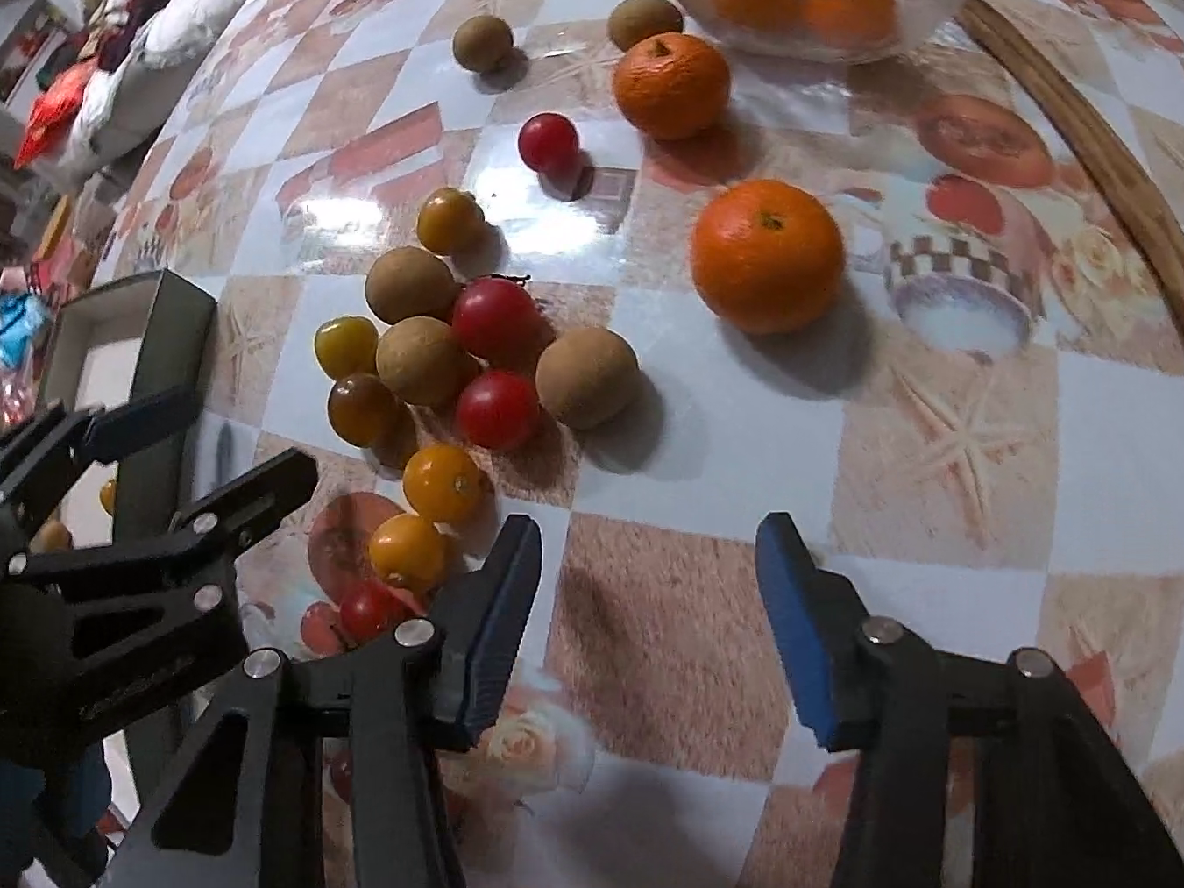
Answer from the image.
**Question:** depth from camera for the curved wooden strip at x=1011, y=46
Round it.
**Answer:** 14 centimetres

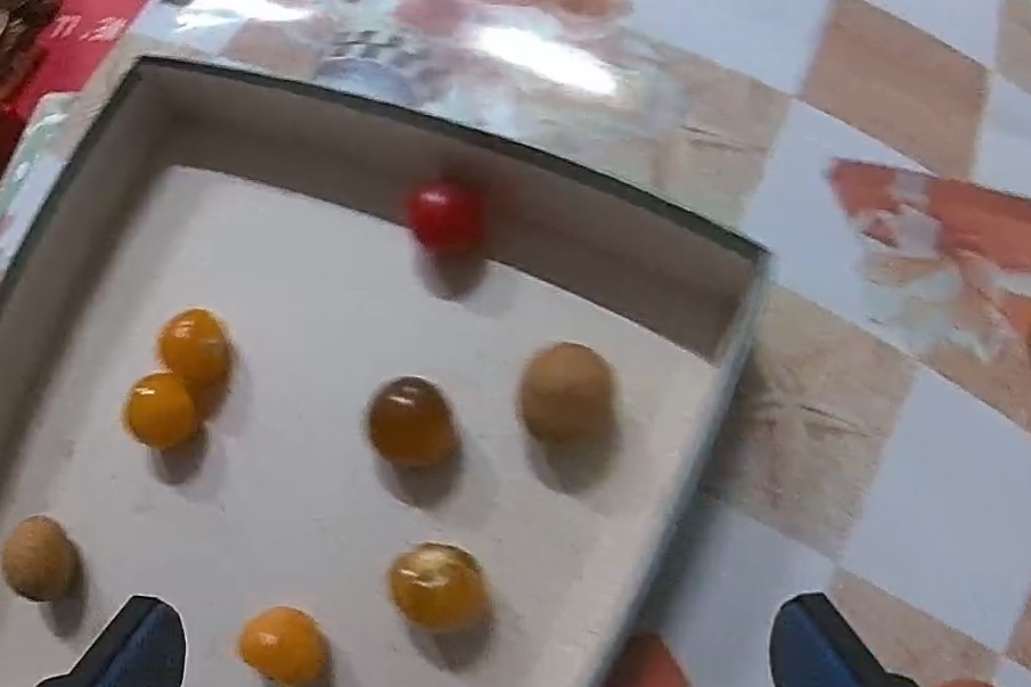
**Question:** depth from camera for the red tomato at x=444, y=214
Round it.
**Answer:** 18 centimetres

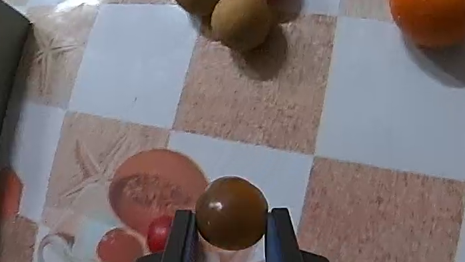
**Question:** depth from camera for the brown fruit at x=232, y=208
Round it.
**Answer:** 12 centimetres

